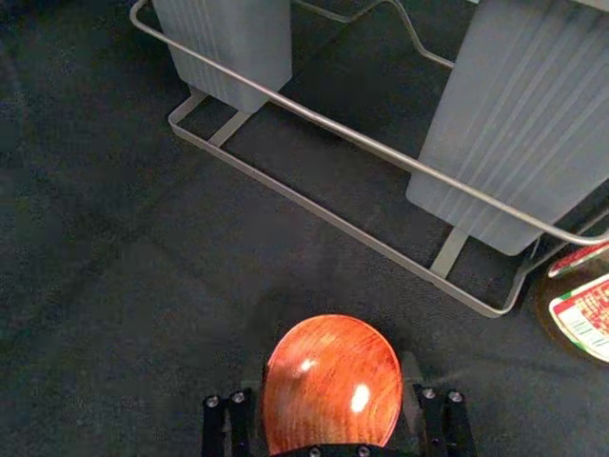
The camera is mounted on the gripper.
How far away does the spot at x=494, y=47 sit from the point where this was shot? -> 10.6 cm.
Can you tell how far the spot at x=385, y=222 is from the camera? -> 22.9 cm.
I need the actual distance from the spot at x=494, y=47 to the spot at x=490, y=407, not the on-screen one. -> 16.3 cm.
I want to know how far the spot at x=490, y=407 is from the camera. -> 18.3 cm.
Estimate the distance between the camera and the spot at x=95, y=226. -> 22.5 cm.
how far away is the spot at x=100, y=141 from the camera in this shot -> 25.5 cm.
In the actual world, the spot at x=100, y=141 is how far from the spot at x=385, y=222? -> 19.9 cm.
